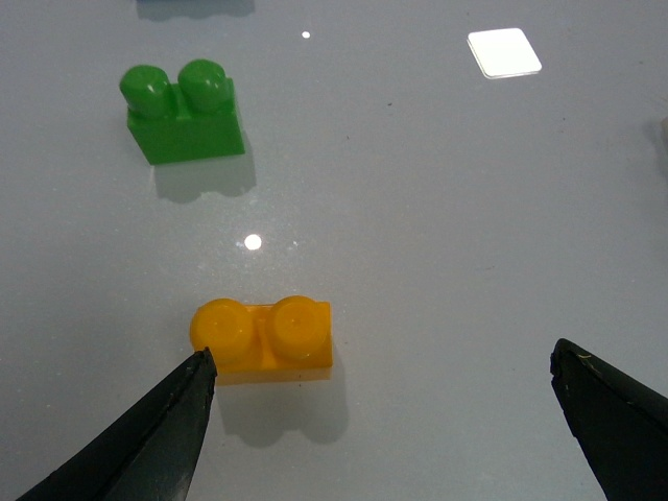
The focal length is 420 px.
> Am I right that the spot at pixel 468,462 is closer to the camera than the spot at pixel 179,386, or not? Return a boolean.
false
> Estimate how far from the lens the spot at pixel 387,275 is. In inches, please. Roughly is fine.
roughly 10 in
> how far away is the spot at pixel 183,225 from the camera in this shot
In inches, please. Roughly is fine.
roughly 10 in
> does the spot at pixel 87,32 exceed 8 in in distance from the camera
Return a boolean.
true
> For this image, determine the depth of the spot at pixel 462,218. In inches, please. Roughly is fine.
roughly 11 in
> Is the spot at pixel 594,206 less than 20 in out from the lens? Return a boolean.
true
